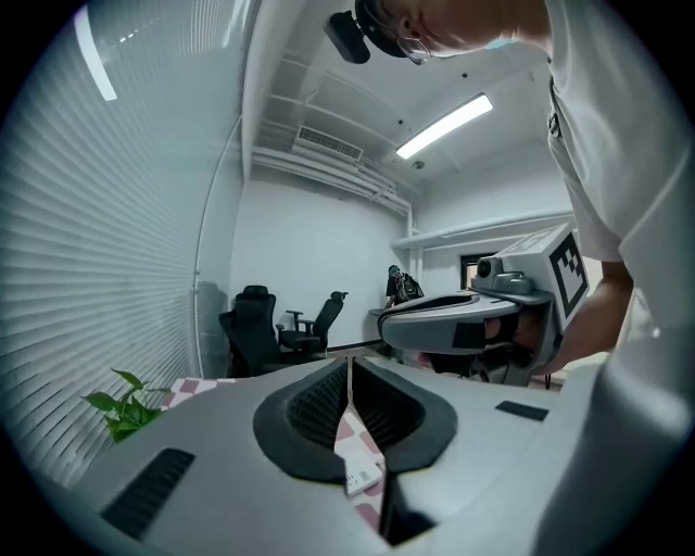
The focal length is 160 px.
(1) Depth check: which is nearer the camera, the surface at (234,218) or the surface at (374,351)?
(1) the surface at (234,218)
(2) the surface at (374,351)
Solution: 1
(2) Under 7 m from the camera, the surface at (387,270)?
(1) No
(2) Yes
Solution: 2
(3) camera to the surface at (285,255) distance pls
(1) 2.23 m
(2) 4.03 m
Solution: 1
